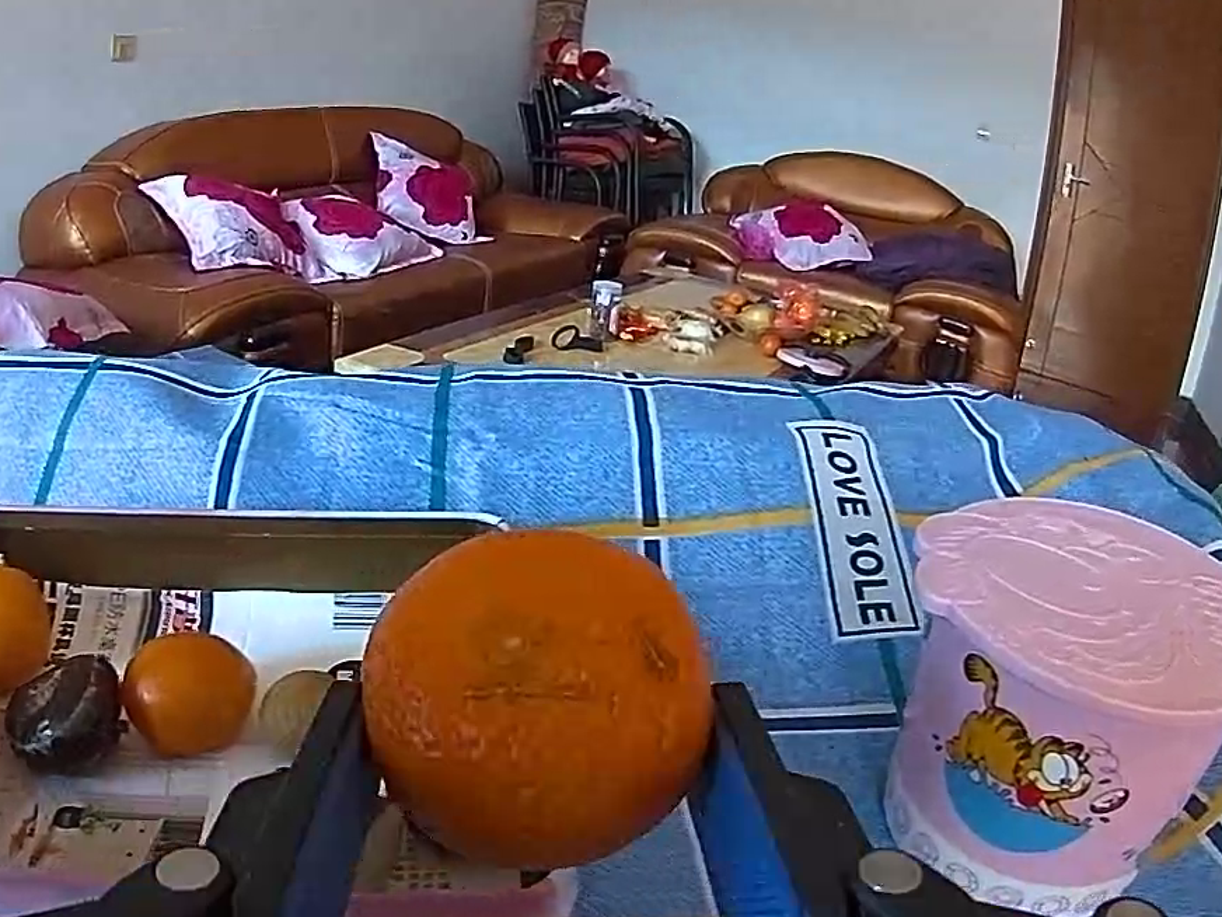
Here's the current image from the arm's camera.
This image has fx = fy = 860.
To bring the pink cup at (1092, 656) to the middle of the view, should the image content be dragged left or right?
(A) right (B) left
(B) left
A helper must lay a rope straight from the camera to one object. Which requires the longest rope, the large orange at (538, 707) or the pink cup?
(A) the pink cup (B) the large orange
(A) the pink cup
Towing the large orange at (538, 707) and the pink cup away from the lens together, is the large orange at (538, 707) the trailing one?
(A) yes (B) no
(A) yes
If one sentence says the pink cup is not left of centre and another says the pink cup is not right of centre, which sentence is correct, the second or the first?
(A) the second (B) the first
(B) the first
